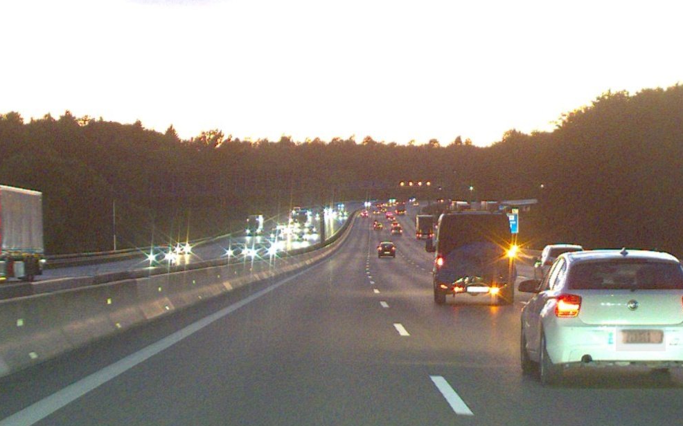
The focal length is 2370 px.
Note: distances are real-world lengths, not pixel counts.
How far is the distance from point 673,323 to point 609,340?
66cm

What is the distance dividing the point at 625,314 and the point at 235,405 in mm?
4138

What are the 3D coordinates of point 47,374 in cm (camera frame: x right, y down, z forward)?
(-324, 177, 2616)

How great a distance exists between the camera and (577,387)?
77.3ft

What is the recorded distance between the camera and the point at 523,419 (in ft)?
66.1

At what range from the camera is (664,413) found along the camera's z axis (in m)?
20.8

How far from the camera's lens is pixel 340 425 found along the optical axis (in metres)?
19.4

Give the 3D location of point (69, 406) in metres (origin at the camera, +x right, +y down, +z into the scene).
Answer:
(-2.42, 1.71, 21.10)

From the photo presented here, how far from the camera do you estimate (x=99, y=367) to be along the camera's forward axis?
27.9m

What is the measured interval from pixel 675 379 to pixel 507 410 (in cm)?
256

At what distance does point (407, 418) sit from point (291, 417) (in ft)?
3.24

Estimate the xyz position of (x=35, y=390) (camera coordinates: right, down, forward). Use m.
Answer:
(-3.01, 1.74, 23.38)

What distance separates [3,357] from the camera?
82.3 ft

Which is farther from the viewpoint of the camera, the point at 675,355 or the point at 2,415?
the point at 675,355

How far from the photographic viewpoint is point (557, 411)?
69.5ft

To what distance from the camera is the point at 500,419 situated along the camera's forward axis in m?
19.8

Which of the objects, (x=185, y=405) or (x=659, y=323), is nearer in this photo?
(x=185, y=405)

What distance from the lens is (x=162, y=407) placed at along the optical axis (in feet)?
69.7

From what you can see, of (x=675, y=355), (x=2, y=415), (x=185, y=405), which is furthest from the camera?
(x=675, y=355)

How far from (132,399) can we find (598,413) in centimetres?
451

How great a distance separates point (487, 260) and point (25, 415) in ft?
124

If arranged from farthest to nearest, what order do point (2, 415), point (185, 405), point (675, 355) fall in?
point (675, 355), point (185, 405), point (2, 415)
